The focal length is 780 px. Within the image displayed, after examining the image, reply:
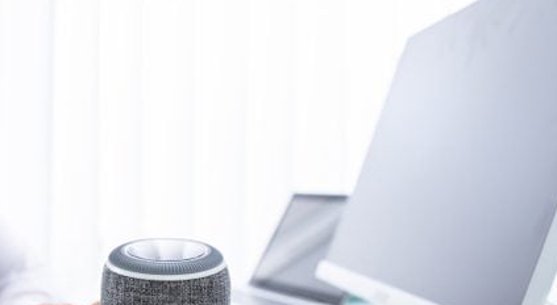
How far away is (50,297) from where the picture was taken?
1339 mm

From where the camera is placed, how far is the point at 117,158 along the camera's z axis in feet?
7.17

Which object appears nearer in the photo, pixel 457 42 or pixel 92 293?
pixel 457 42

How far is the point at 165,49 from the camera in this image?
2225mm

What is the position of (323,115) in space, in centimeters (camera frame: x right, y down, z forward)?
(12, -10, 228)

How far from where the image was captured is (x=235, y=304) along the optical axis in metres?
1.46

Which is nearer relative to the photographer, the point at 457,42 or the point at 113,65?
the point at 457,42

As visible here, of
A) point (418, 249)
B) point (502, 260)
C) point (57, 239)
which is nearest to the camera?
point (502, 260)

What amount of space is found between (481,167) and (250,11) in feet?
4.95

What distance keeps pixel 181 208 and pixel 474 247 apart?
4.85 ft

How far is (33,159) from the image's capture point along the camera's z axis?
2.15 m

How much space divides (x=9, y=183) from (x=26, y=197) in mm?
64

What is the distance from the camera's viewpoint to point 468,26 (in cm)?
103

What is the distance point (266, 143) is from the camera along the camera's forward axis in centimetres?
226

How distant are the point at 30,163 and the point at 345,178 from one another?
0.89m

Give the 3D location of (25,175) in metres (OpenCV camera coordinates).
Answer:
(-0.72, 0.06, 2.14)

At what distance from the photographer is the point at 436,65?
1.09m

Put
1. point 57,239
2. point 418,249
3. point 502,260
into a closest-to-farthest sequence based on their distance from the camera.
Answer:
point 502,260
point 418,249
point 57,239

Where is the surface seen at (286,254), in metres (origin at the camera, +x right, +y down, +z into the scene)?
(0.01, 0.21, 1.64)

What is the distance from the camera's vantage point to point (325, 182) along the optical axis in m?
2.28

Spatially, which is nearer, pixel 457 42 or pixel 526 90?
pixel 526 90

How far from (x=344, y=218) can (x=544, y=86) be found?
1.54ft

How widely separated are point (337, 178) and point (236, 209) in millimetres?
300
